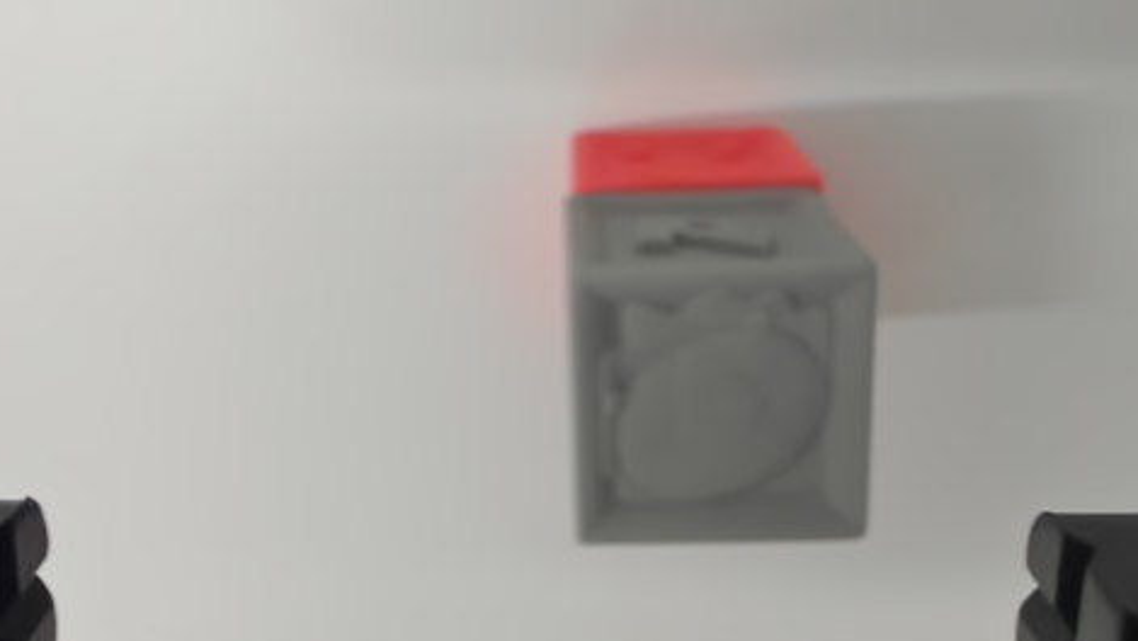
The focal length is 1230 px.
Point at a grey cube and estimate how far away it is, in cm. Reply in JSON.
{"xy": [724, 307], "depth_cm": 21.9}
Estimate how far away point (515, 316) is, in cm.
32.8
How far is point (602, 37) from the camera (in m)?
0.308
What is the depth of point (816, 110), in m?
0.314
